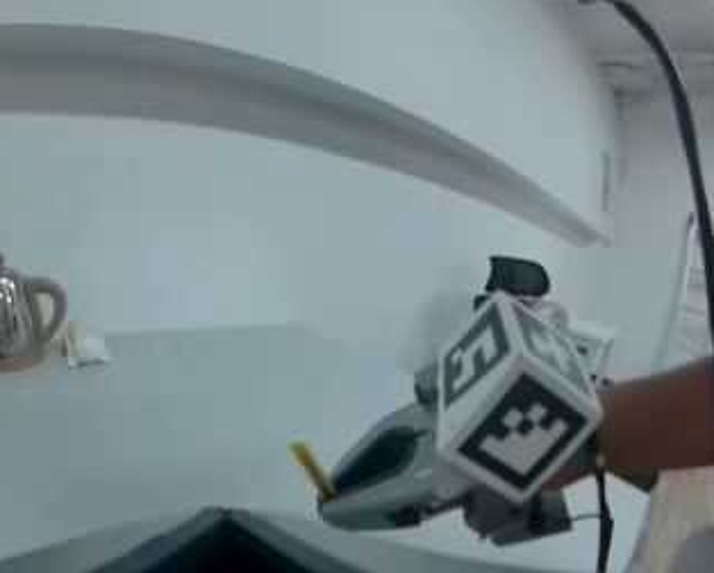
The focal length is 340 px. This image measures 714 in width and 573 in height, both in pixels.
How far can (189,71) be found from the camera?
72.0 centimetres

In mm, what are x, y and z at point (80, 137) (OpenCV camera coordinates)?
(-550, -360, 569)

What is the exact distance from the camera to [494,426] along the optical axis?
157 mm

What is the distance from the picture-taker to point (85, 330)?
1.693 feet

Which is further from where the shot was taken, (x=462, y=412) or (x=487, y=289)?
(x=487, y=289)

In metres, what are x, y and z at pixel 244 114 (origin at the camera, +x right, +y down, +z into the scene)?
(-0.253, -0.448, 0.831)

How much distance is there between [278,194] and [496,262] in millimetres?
921

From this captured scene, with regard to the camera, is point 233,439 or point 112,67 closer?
point 233,439

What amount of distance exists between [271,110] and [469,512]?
0.954 meters

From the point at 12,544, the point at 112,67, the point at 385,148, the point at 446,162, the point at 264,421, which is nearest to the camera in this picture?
the point at 12,544

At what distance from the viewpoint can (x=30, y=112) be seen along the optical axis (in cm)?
48.6

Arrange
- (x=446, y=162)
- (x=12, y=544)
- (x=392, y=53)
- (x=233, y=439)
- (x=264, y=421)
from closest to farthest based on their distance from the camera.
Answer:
(x=12, y=544)
(x=233, y=439)
(x=264, y=421)
(x=392, y=53)
(x=446, y=162)

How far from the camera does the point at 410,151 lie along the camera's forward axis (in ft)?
4.105

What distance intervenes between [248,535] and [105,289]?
783mm

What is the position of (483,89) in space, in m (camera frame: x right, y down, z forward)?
(0.496, -0.714, 1.294)

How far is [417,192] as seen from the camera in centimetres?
130.1

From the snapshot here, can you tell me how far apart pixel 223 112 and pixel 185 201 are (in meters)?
0.248

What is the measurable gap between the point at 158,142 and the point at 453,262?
1.204 metres

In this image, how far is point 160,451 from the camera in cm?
32.5

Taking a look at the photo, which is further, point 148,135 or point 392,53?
point 392,53

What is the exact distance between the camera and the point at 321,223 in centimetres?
103.9

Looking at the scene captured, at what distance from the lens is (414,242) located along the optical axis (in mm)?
1336

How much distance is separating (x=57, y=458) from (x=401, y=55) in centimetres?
123.3
